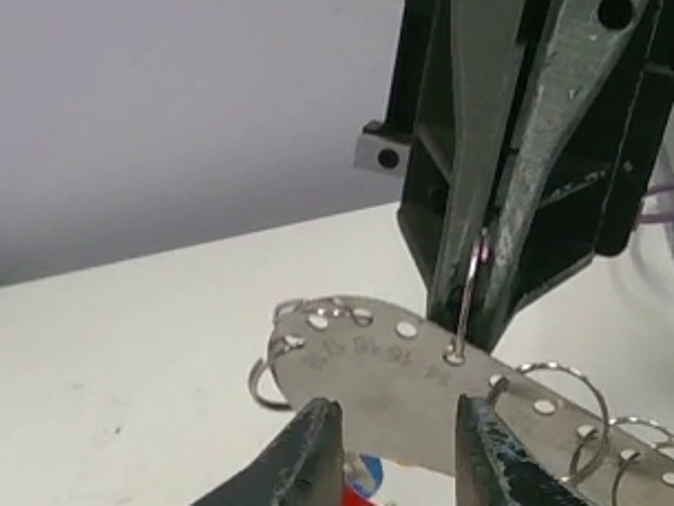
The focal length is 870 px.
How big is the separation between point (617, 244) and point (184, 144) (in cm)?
67.8

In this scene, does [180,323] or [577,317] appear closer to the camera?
[577,317]

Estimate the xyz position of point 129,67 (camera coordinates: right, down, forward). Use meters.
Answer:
(-0.186, -0.167, 0.812)

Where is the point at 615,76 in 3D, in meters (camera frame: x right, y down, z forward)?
(0.066, -0.042, 0.203)

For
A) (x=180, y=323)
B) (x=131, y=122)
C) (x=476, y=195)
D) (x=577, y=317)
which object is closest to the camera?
(x=476, y=195)

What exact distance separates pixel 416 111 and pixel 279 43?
22.70 inches

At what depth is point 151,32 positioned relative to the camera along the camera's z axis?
0.787 meters

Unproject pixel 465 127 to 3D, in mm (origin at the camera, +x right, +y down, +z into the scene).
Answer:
(26, -26, 178)

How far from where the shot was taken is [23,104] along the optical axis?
849 mm

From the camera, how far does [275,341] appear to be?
0.547ft

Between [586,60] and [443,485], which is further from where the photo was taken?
[443,485]

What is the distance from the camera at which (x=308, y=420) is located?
13.0 centimetres

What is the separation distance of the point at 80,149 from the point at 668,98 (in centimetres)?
74.4

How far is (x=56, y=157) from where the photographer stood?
884mm

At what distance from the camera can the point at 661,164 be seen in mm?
711

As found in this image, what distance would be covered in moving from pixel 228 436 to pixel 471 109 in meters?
0.506

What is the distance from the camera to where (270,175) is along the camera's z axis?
34.15 inches

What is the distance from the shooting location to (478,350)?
157 mm

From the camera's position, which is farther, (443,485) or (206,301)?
(206,301)

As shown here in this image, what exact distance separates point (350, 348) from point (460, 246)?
0.029 m

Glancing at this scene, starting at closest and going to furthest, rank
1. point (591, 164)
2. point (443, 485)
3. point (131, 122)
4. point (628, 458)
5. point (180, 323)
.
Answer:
1. point (628, 458)
2. point (591, 164)
3. point (443, 485)
4. point (180, 323)
5. point (131, 122)

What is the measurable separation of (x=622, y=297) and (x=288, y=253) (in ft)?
1.011

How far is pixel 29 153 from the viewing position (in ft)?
2.899
